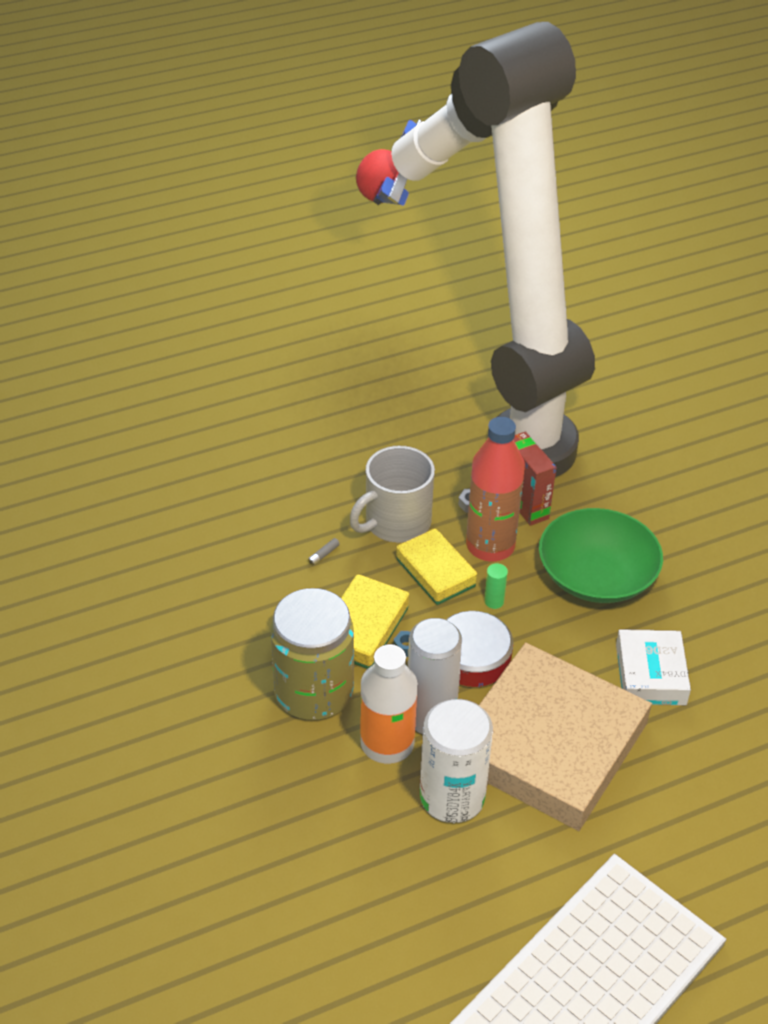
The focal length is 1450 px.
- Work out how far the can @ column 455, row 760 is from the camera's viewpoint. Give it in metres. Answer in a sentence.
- I'd say 1.37 m.
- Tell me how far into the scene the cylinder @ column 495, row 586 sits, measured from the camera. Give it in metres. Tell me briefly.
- Around 1.62 m.
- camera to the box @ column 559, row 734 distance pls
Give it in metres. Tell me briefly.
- Roughly 1.48 m from the viewpoint.
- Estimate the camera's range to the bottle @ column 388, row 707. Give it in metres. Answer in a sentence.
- I'd say 1.43 m.
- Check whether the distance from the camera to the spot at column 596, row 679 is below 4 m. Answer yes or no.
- yes
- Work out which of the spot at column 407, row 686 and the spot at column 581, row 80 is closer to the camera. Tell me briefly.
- The spot at column 407, row 686.
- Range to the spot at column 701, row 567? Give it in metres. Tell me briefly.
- Somewhere near 1.70 m.
